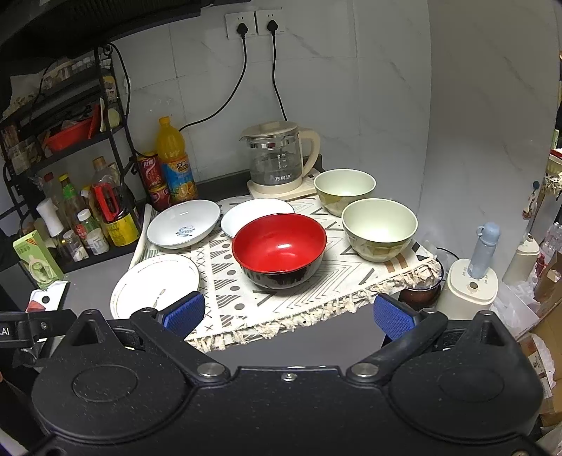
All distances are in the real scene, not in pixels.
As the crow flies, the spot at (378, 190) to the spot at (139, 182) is 89.0 cm.
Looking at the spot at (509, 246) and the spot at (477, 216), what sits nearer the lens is the spot at (509, 246).
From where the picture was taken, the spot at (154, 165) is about 64.0 cm away.
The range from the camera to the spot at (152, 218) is 63.7 cm.
